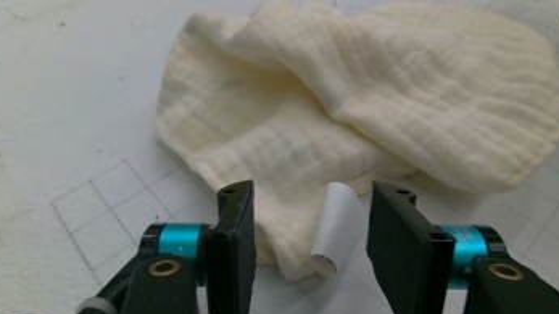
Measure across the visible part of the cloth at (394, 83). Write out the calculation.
True span ≈ 17.2 cm
Edge pixels: (194, 169), (527, 27)
Span in pixels = √((527 − 194)² + (169 − 27)²) = 362 px
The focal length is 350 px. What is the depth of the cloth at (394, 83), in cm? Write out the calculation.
Distance from the camera = focal length × true span ÷ span in pixels = 350 × 17.2 ÷ 362 = 16.6 cm
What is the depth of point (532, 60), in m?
0.15
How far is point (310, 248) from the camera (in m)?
0.13
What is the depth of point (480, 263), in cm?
7.1
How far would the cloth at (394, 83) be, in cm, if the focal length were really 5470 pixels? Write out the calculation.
Distance from the camera = focal length × true span ÷ span in pixels = 5470 × 17.2 ÷ 362 = 259.9 cm
